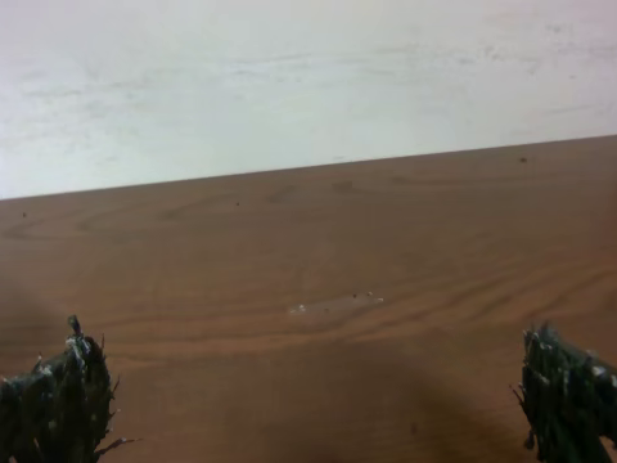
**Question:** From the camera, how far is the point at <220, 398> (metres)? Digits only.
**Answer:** 0.284

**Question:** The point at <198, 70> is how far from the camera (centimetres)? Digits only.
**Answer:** 52.2

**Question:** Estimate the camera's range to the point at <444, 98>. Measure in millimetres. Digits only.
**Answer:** 568

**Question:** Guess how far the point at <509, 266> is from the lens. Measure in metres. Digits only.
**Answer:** 0.371

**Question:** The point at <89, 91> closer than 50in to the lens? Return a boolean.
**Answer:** true

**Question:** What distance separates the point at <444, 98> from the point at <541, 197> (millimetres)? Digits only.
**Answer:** 191

